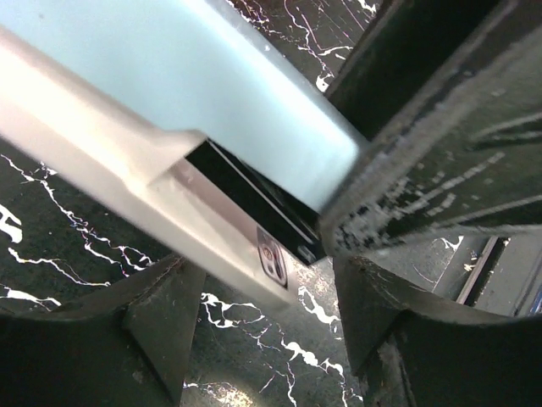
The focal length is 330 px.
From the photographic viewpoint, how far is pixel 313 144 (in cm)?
6.3

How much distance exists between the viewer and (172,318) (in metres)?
0.104

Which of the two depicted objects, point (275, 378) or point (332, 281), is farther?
point (332, 281)

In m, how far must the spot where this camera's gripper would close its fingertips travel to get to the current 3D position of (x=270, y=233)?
0.067

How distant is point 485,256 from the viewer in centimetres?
32.7

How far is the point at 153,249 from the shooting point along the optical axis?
23.4 centimetres

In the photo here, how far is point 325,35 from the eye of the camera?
0.299m

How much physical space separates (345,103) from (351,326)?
0.253ft

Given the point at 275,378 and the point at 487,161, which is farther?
the point at 275,378

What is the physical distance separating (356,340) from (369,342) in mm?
17

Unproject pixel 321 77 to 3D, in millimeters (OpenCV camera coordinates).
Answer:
(44, -114, 291)

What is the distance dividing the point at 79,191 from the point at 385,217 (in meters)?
0.222

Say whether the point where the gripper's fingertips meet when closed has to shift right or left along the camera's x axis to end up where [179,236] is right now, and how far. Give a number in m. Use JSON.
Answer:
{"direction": "left", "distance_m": 0.017}

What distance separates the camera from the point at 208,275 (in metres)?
0.241

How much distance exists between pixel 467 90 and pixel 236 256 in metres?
0.055

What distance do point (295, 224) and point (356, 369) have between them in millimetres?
65

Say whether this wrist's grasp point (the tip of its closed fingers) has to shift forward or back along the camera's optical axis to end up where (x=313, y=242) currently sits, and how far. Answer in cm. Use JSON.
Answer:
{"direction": "back", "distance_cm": 6.7}

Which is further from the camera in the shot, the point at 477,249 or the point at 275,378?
the point at 477,249

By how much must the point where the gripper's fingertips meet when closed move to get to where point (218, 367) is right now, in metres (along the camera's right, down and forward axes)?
(-0.036, 0.096, 0.086)

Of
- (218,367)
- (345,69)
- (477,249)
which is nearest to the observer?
(345,69)

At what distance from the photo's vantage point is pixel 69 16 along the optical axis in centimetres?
4.6

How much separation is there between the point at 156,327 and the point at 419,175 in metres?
0.077

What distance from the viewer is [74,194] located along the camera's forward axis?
0.735ft

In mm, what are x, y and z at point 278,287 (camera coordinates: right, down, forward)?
(2, 21, 84)

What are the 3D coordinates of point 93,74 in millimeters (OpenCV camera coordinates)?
(-28, -21, 51)

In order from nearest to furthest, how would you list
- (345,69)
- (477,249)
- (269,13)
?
1. (345,69)
2. (269,13)
3. (477,249)

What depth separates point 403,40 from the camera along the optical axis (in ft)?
0.262
